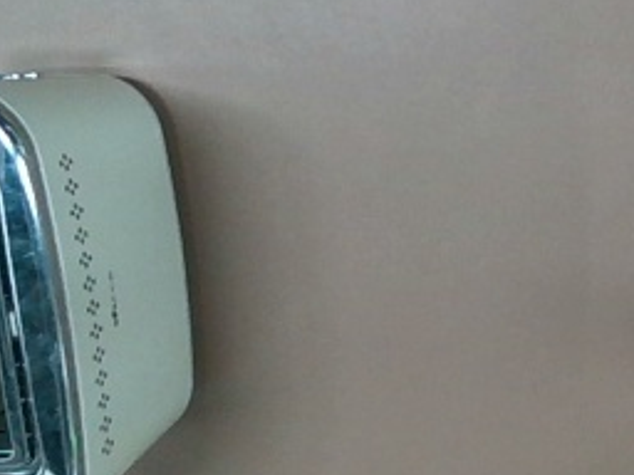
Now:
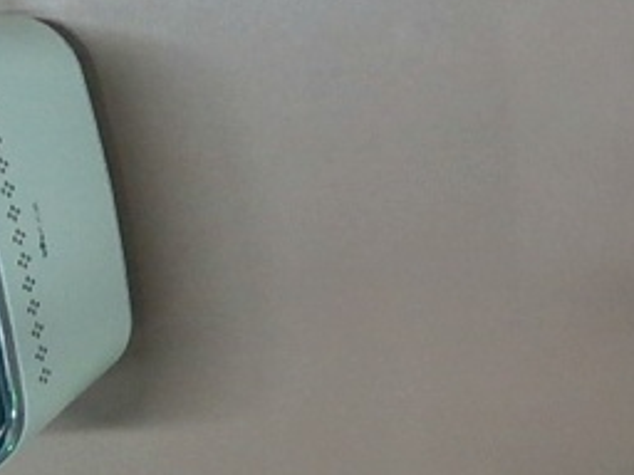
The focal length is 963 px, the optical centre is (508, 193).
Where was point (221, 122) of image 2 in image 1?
[296, 191]
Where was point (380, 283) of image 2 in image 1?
[443, 362]
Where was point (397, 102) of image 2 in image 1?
[473, 182]
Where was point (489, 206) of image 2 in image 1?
[559, 293]
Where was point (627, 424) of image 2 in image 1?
out of view
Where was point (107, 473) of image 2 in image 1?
out of view
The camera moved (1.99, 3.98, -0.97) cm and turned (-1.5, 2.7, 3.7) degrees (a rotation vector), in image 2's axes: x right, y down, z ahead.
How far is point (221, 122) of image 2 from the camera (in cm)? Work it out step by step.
Same point in image 1: (296, 191)
Lens distortion: small
With the camera's turn undone = (296, 191) rotated by (1.5, -2.7, -3.7) degrees = (247, 181)
Shift in y = 181 - 122 = 59 px
Pixels from centre = 181 - 193 = -12 px
Depth = (focal length × move down - pixels from centre × move ahead) / shift = (963 × 3.98 - (-12) × (-0.97)) / 59 = (3832.74 - 11.64) / 59 = 3821.1 / 59 = 64.8 cm
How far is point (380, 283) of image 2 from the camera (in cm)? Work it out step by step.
Same point in image 1: (443, 362)
Lens distortion: small
With the camera's turn undone = (443, 362) rotated by (1.5, -2.7, -3.7) degrees = (408, 342)
Shift in y = 342 - 283 = 59 px
Pixels from centre = 342 - 193 = 149 px
Depth = (focal length × move down - pixels from centre × move ahead) / shift = (963 × 3.98 - 149 × (-0.97)) / 59 = (3832.74 - (-144.53)) / 59 = 3977.27 / 59 = 67.4 cm
